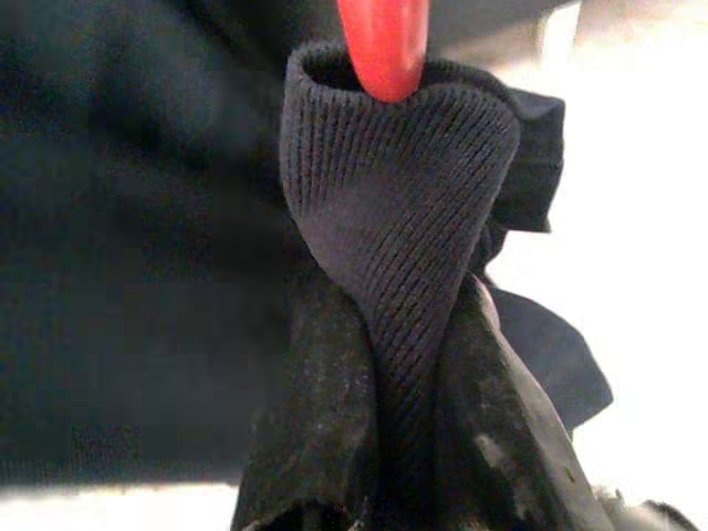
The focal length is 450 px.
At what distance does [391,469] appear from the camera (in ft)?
0.21

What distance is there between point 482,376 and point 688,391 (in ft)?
2.17

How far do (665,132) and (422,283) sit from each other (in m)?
0.77

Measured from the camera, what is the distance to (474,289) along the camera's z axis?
0.07 metres

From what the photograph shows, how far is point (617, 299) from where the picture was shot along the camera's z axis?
61.7 centimetres

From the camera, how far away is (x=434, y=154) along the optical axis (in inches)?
2.43

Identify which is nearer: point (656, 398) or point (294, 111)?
point (294, 111)

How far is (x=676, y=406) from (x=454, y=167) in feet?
2.18

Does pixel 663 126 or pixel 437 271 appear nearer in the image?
pixel 437 271

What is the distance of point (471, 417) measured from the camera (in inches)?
2.20

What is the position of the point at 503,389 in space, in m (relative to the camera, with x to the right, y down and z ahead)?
(0.019, 0.016, 0.057)

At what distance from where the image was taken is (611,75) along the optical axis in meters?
0.70

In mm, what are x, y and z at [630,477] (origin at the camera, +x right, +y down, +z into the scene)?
(342, 267, 560)

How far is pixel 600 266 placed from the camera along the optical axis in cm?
63.5

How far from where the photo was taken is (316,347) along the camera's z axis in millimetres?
61

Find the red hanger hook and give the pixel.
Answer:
(384,45)

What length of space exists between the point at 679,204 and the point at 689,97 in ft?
0.56
